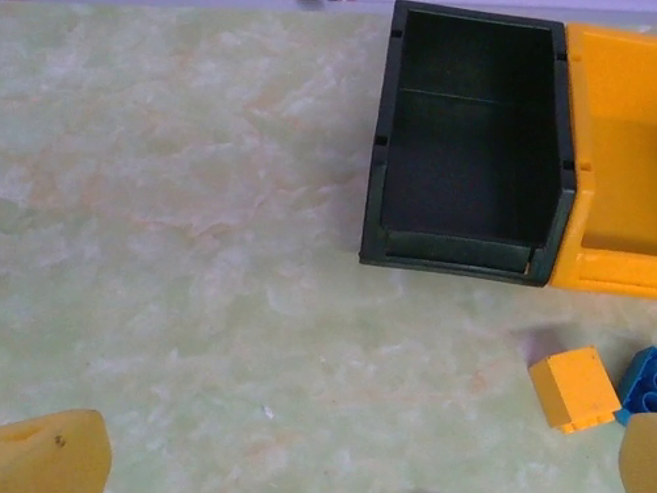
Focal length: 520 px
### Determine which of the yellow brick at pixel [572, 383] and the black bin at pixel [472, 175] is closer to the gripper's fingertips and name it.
the yellow brick

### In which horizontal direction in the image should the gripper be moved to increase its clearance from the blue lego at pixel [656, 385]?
left

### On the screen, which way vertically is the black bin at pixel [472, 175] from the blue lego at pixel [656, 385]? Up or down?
up

